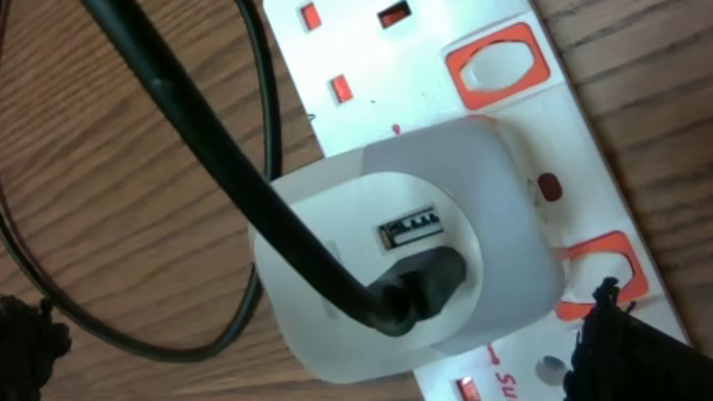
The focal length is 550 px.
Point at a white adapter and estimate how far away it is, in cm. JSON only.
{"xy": [425, 191], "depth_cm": 10.7}
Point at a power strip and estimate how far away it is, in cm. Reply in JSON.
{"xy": [417, 49], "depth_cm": 13.9}
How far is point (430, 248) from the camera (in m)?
0.106
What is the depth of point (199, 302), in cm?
21.6
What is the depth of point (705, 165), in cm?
13.4
